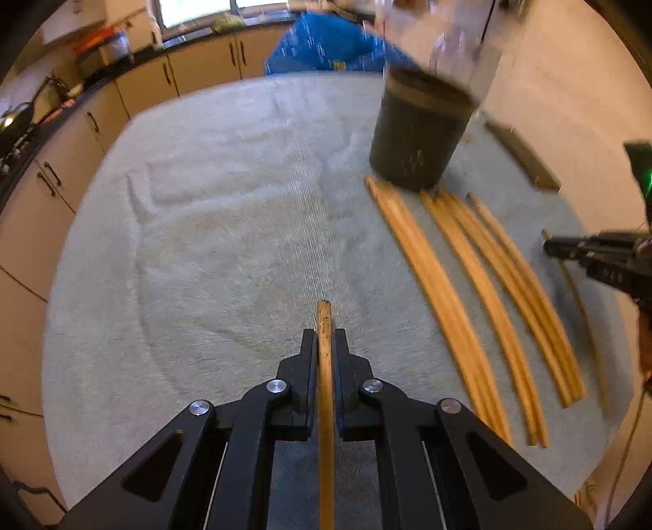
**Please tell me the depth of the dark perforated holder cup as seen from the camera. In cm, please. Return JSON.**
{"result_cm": 16.4}

